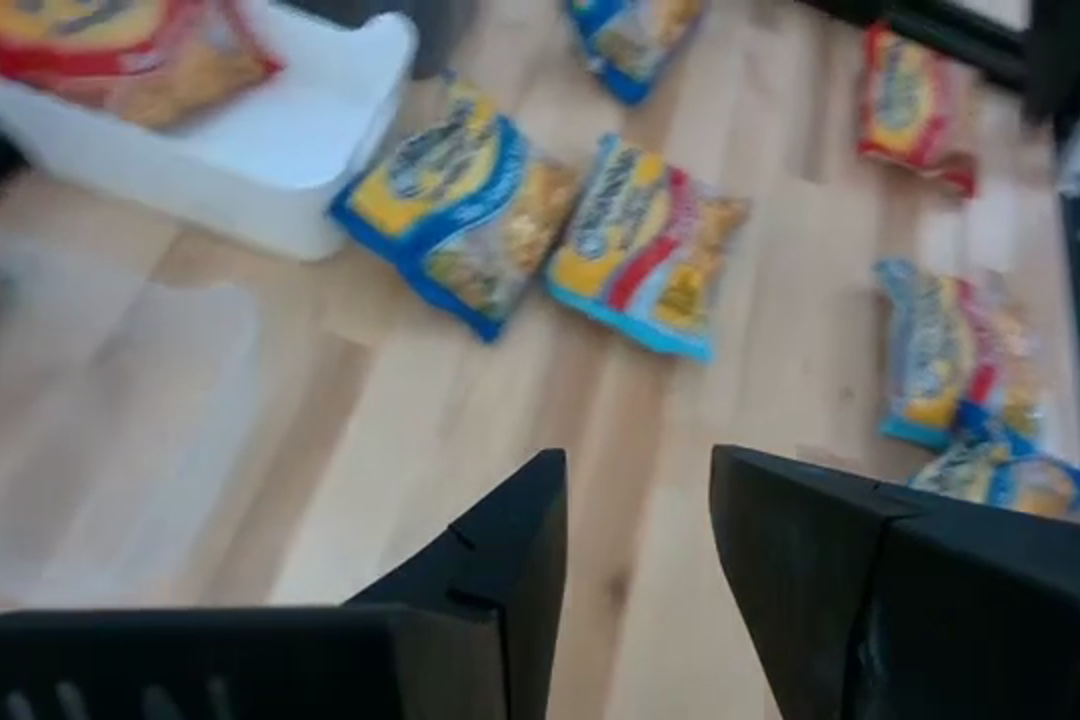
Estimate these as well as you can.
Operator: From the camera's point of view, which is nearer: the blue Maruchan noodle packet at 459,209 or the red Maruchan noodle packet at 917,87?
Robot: The blue Maruchan noodle packet is closer.
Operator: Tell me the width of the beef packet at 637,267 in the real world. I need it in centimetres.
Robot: The beef packet at 637,267: about 10.1 cm.
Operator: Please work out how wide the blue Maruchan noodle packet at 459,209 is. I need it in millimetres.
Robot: Around 105 mm across.
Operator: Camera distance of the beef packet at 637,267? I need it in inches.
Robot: The depth is 15.9 in.
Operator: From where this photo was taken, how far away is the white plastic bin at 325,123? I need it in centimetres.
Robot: Depth: 42.2 cm.
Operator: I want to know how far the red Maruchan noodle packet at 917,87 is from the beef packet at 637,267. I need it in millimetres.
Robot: They're about 356 mm apart.
